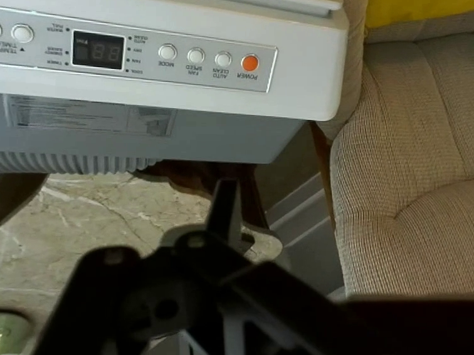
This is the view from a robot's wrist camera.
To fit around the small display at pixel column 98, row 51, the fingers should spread 4.0 centimeters.
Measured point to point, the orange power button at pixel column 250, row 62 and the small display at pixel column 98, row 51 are 13.6 centimeters apart.
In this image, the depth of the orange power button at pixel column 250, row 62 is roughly 44.2 centimeters.
